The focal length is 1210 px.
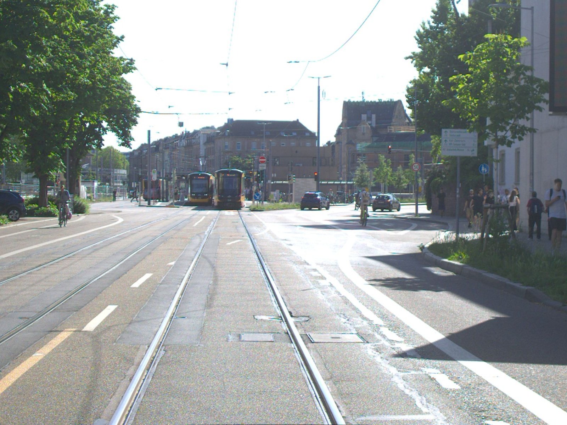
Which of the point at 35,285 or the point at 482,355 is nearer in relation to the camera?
the point at 482,355

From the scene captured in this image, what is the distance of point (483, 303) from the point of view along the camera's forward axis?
18373mm

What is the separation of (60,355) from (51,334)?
181 cm

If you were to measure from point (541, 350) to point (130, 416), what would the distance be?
18.9ft

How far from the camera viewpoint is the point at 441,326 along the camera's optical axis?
14740 millimetres

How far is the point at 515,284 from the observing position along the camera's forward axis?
20.6 metres

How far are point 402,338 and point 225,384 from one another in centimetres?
392

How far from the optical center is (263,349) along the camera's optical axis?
1206 centimetres

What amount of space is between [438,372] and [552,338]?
12.5 feet

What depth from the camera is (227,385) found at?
9659 mm

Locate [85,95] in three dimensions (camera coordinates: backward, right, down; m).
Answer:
(-58.05, -9.48, -5.57)

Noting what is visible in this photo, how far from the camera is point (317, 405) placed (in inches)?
354

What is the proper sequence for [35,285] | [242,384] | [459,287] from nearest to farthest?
[242,384] < [35,285] < [459,287]

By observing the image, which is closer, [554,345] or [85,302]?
[554,345]

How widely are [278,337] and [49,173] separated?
192ft

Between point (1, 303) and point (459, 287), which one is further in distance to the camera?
point (459, 287)

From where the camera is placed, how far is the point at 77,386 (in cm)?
960

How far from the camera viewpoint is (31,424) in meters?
7.97

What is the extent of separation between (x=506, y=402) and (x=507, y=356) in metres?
2.92

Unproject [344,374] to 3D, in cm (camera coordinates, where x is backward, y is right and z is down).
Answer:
(-1056, 53, 140)

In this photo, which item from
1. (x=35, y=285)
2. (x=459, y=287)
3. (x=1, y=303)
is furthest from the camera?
(x=459, y=287)

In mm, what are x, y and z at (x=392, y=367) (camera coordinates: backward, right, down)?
(-10926, 980, 1379)

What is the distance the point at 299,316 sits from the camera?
15577 mm
